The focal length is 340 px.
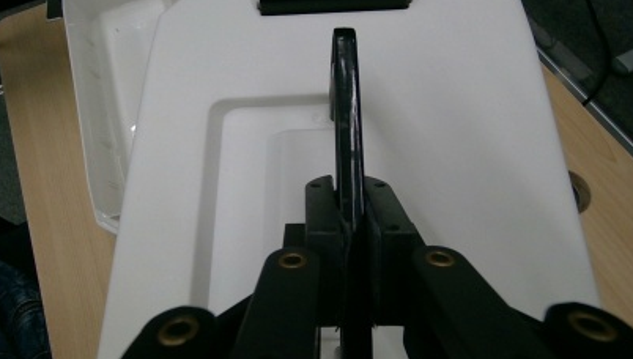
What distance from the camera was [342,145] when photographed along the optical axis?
0.306ft

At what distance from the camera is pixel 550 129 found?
0.528 ft

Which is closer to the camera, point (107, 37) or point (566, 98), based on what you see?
point (566, 98)

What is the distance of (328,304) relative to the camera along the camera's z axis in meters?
0.076

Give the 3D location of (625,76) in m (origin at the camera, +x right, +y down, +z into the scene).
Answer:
(1.072, -0.358, 1.181)

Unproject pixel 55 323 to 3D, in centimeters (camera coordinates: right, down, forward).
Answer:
(-24.9, 13.8, 32.4)

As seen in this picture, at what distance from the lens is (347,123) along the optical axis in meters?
0.094

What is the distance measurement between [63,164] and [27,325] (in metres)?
0.174

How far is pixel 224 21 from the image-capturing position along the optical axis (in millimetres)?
197

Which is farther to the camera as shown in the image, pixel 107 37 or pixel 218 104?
pixel 107 37

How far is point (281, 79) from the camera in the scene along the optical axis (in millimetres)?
182

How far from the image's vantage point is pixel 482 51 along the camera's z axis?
6.97 inches

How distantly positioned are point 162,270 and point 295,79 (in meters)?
0.113

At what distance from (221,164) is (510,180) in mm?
137

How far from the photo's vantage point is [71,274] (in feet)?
1.118

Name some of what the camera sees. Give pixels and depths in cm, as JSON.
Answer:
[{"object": "black handle", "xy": [345, 109], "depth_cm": 9.5}]

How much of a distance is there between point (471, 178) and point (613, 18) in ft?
5.360

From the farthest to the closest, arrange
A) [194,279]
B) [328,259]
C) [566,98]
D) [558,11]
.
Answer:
[558,11] → [566,98] → [194,279] → [328,259]
